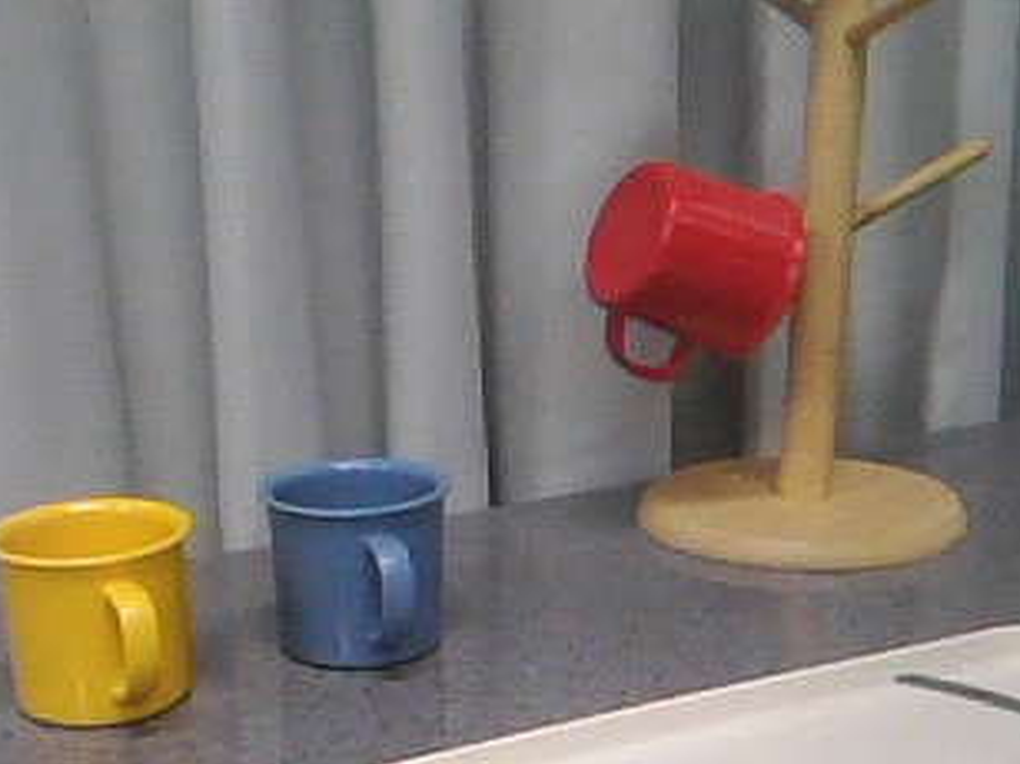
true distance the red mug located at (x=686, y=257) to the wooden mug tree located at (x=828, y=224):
90 millimeters
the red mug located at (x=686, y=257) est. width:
94 millimeters
